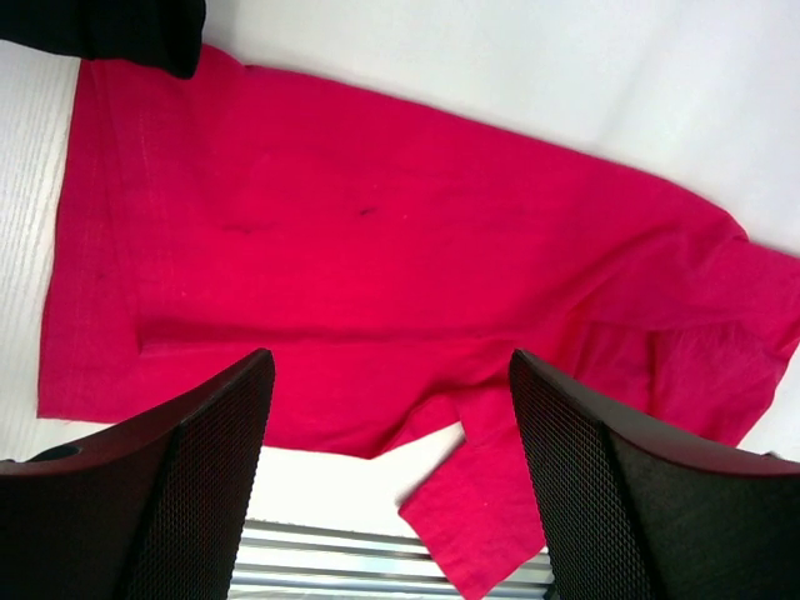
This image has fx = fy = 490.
**Question:** Question for the scene: gripper goes 40 cm ahead in its facing direction — is the crimson cloth near (390, 243) still beyond it?
**Answer:** no

